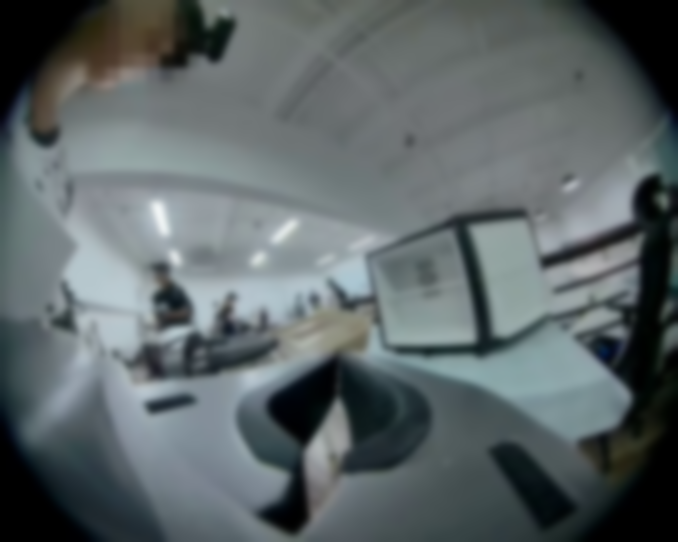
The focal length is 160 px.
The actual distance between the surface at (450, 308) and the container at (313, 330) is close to 2 feet.
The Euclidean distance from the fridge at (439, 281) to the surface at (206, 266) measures 19 feet.
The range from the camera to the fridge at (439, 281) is 2 feet.
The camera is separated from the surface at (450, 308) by 2 feet.
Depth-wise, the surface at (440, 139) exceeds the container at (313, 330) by 6 feet.
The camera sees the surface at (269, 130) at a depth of 5 feet.
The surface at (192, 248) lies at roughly 12 feet from the camera.
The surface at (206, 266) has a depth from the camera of 14 feet.
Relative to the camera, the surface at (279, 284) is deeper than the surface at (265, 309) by 9 feet.
